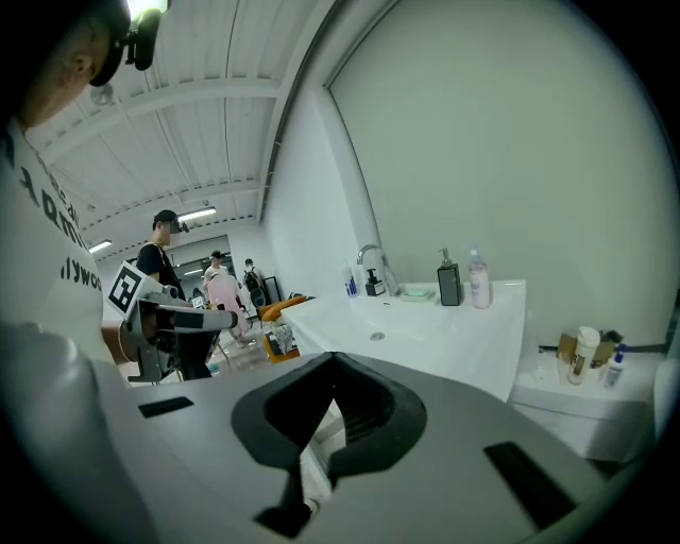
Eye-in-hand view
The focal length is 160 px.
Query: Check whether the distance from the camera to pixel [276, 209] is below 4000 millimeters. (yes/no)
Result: yes
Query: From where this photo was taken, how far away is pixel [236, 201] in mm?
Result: Roughly 3037 millimeters from the viewpoint.
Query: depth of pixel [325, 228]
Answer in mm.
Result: Close to 1277 millimeters.
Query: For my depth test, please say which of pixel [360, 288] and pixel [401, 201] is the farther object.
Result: Looks like pixel [360, 288].
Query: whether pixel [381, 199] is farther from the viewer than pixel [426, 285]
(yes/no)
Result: yes
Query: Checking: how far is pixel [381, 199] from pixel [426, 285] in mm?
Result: ~615 millimeters
